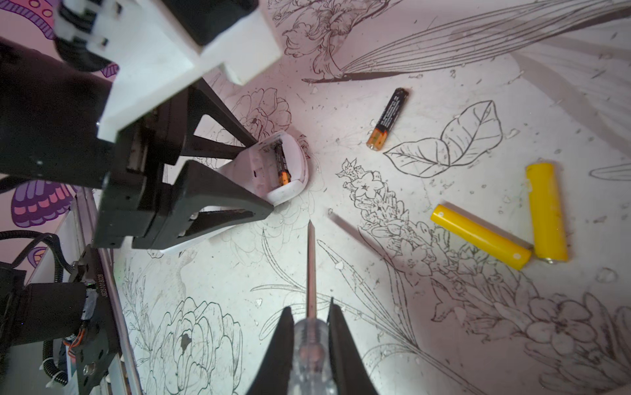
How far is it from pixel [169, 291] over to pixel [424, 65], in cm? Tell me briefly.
The real-world distance between pixel [169, 291] and pixel [424, 65] is approximately 31.0 centimeters.
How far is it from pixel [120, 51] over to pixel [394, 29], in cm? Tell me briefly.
The real-world distance between pixel [120, 51] and pixel [394, 29] is approximately 18.7 centimeters.
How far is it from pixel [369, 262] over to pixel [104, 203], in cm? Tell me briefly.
The real-world distance between pixel [369, 262] and pixel [104, 203] is approximately 14.2 centimeters.
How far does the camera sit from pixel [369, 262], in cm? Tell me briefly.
In this image, the depth of pixel [369, 262] is roughly 14.4 centimeters.
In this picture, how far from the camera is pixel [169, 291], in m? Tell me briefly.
The estimated depth of pixel [169, 291] from the camera is 0.241 meters.
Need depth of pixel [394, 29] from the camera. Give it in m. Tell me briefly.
Pixel [394, 29] has a depth from the camera of 0.182 meters.
